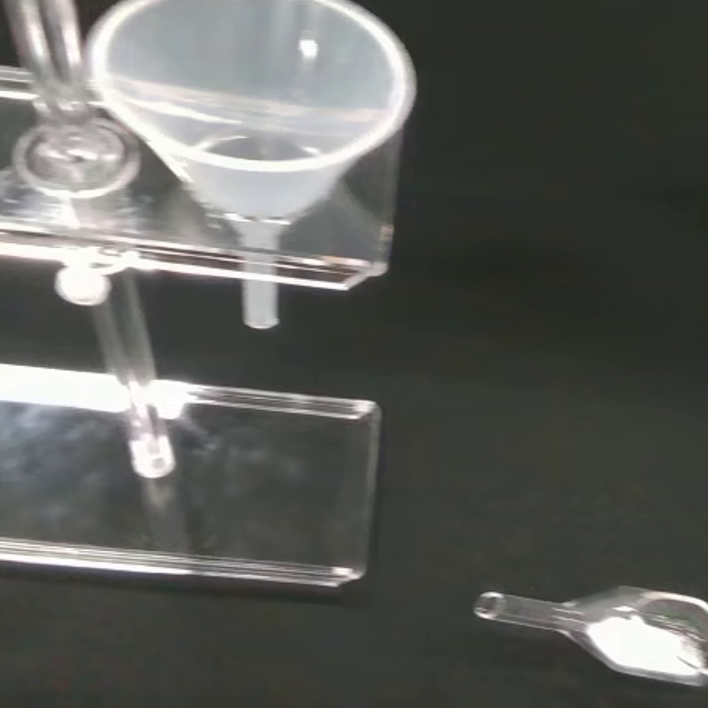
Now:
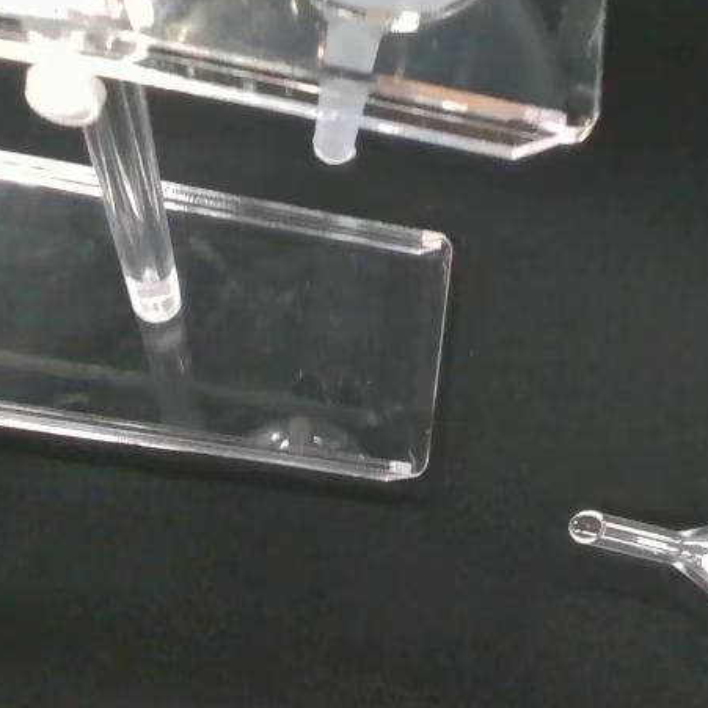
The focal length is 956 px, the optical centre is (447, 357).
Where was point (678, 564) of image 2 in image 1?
[565, 630]
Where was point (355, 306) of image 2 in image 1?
[306, 458]
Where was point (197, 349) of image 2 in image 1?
[184, 495]
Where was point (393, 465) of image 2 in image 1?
[337, 570]
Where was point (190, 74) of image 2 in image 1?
[162, 259]
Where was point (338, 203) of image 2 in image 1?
[292, 386]
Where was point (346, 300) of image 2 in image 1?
[299, 454]
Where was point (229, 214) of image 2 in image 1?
[211, 400]
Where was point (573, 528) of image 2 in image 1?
[477, 607]
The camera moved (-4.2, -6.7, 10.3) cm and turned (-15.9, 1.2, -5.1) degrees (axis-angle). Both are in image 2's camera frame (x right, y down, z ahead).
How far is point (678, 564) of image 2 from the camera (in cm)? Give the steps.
Same point in image 1: (565, 630)
Lens distortion: small
Corrected for the turn = (565, 630) rotated by (15.9, -1.2, 5.1) degrees = (528, 366)
Shift in y = 366 - 564 = -198 px
Pixels from centre = 366 - 357 = 9 px
Depth = (focal length × move down - pixels from centre × move ahead) / shift = (956 × (-6.7) - 9 × 10.3) / (-198) = (-6405.2 - 92.7) / (-198) = -6497.9 / (-198) = 32.8 cm
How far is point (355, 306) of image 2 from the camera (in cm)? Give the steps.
Same point in image 1: (306, 458)
Lens distortion: small
Corrected for the turn = (306, 458) rotated by (15.9, -1.2, 5.1) degrees = (287, 177)
Shift in y = 177 - 306 = -129 px
Pixels from centre = 177 - 357 = -180 px
Depth = (focal length × move down - pixels from centre × move ahead) / shift = (956 × (-6.7) - (-180) × 10.3) / (-129) = (-6405.2 - (-1854)) / (-129) = -4551.2 / (-129) = 35.3 cm
